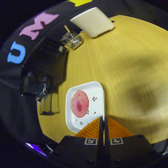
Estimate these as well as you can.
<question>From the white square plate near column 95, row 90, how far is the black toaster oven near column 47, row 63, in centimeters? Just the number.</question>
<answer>23.1</answer>
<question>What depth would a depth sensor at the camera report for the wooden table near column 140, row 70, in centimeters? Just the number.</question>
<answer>12.6</answer>
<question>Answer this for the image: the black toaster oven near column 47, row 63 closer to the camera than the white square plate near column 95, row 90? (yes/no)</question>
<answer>No</answer>
